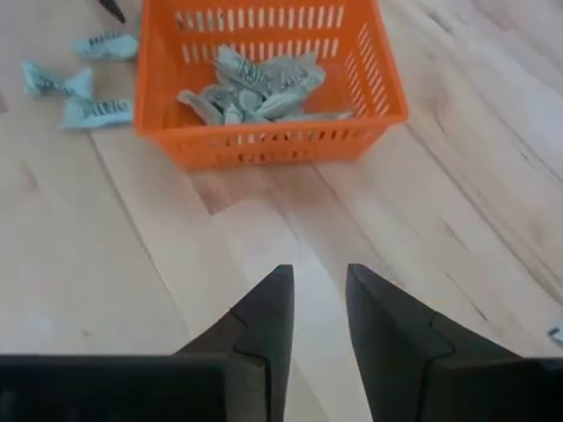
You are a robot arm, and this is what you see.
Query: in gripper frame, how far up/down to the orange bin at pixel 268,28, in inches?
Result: up by 3.3 in
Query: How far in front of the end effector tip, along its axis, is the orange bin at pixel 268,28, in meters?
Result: 0.205 m
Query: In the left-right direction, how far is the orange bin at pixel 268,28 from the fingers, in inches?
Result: left by 0.9 in
